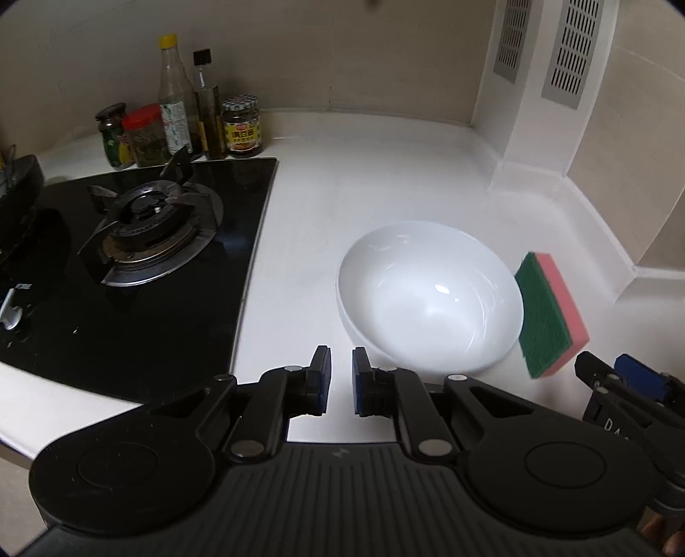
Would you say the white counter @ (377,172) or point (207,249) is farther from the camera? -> The white counter @ (377,172), it's more distant.
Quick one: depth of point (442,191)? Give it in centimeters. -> It's roughly 47.4 centimeters from the lens.
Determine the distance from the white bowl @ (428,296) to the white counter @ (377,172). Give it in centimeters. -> Looks like 26.2 centimeters.
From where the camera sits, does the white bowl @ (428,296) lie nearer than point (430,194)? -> Yes.
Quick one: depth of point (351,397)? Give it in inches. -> It's about 10.1 inches away.
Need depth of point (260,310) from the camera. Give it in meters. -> 0.310 meters from the camera.
